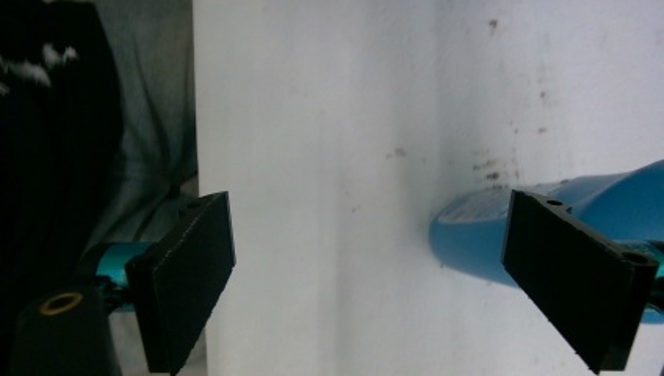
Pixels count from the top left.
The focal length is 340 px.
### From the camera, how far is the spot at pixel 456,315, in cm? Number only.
27.0

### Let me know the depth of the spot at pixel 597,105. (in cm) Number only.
29.6

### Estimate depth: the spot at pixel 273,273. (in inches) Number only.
10.5

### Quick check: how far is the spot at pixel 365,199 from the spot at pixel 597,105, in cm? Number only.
22.2

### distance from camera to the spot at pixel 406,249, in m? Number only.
0.273

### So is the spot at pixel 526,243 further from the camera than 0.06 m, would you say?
Yes.

